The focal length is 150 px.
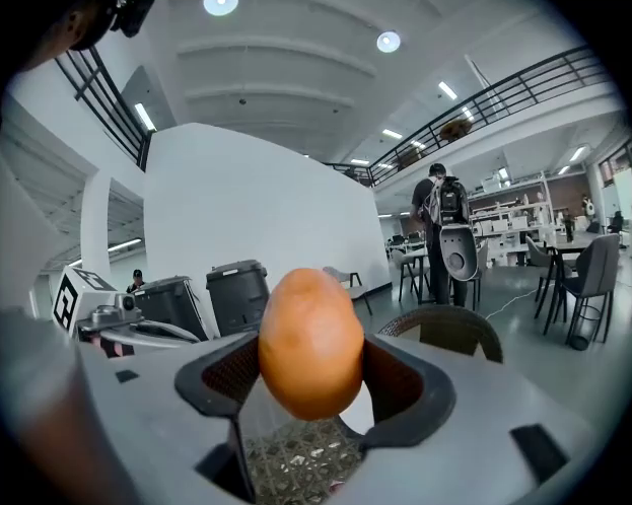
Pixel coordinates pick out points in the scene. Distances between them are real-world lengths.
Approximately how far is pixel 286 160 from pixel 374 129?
421.4 cm

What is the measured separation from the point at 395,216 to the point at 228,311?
8.115 metres

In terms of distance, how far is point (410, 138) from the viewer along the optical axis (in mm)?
3202

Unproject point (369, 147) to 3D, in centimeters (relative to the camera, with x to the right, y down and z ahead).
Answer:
(230.9, -449.2, 566.1)

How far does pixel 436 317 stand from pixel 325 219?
1949 millimetres

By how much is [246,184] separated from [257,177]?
0.179m

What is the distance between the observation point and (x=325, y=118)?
4.223 m

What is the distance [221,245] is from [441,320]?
205.8 centimetres

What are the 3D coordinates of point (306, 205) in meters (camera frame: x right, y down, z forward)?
(-0.130, -0.684, 2.163)

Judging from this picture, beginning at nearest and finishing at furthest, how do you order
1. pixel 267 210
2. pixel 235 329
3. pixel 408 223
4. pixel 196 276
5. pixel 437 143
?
pixel 235 329, pixel 196 276, pixel 267 210, pixel 437 143, pixel 408 223

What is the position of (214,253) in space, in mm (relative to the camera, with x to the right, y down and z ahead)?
(-1208, 1, 1622)

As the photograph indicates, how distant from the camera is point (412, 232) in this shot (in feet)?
21.461

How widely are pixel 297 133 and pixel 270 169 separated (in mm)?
4142

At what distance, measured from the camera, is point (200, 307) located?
1383 mm

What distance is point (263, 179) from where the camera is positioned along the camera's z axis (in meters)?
1.925

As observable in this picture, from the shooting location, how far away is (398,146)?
354.7 centimetres

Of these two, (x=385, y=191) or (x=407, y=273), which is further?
(x=385, y=191)

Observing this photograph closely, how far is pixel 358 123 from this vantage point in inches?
171.67

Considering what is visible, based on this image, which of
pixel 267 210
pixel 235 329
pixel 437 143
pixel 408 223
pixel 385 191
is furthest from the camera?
pixel 408 223

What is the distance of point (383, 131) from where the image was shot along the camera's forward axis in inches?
185.75

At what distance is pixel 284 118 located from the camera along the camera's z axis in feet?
12.959

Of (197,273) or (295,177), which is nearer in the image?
(197,273)

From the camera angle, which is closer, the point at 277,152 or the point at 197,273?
the point at 197,273
